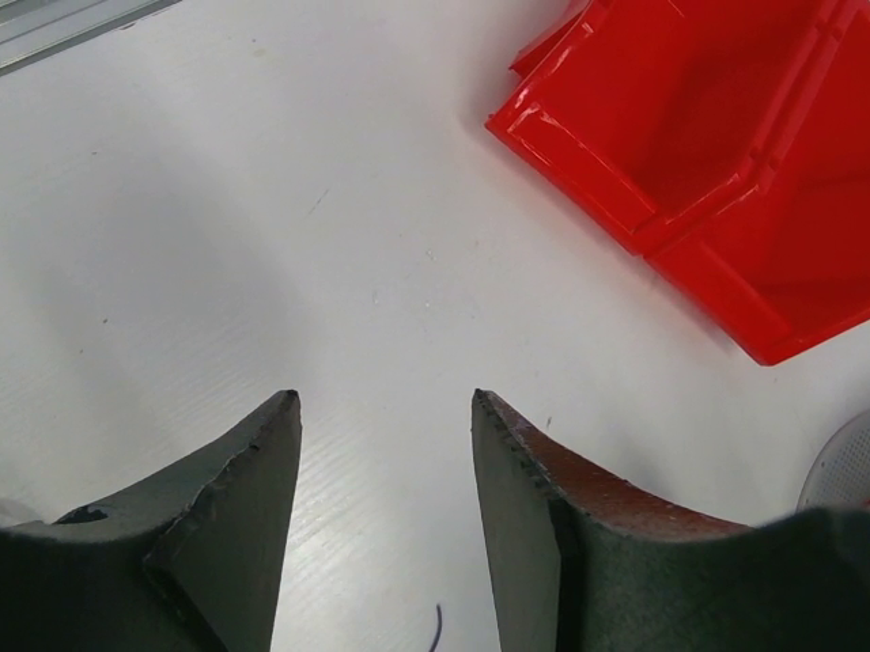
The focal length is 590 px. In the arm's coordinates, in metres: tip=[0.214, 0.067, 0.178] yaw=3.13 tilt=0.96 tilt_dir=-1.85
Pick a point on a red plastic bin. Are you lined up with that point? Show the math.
Red plastic bin: pixel (738, 125)
Going straight down, the gripper lands at: (284, 378)
Offset right in the image ≈ 0.229 m
Offset up in the image ≈ 0.136 m
Image right, in the arm's axes = (cos(yaw), sin(yaw)) = (cos(3.13), sin(3.13)) = (-1.000, 0.012)
Image up, in the arm's axes = (-sin(yaw), cos(yaw)) = (-0.012, -1.000)
Move = offset right × image right + offset up × image up = 0.229 × (-1.000, 0.012) + 0.136 × (-0.012, -1.000) = (-0.231, -0.133) m
New position = tip + move = (0.214, 0.067) + (-0.231, -0.133) = (-0.017, -0.066) m
Length of the move = √((-0.231)² + (-0.133)²) = 0.267 m
Lined up (within 0.02 m)? 0.267 ≥ 0.02, so no
